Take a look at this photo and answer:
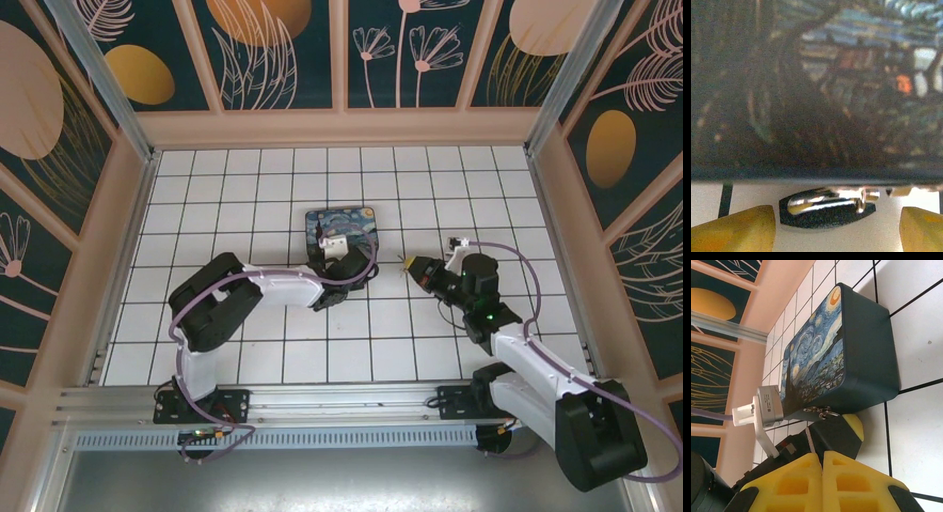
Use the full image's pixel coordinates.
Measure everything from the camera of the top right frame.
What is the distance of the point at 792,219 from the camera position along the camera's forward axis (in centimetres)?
9.5

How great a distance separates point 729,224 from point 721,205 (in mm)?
25

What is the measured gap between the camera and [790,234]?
98mm

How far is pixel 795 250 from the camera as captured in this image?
9.7 centimetres

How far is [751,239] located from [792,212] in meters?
0.027

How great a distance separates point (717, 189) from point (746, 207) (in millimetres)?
14

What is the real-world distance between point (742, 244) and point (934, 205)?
8.8 cm

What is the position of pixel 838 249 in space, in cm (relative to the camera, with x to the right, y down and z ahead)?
(0.9, 5.2, 9.7)

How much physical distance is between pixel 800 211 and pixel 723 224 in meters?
0.030

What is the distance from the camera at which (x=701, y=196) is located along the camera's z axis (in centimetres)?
9.8

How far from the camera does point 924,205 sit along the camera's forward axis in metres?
0.108

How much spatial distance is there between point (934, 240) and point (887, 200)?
4.3 centimetres

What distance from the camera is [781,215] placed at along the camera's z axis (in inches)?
3.80

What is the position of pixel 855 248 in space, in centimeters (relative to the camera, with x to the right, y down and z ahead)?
(1.6, 5.2, 9.8)

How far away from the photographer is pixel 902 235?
0.296ft

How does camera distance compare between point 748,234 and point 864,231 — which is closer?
point 748,234

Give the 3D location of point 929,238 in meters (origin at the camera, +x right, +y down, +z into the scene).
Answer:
(0.032, 0.032, 0.065)

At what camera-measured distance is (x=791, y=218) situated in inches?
3.75

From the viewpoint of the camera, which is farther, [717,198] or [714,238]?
[717,198]

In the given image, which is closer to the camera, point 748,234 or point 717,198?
point 748,234

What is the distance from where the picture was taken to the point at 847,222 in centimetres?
9.2
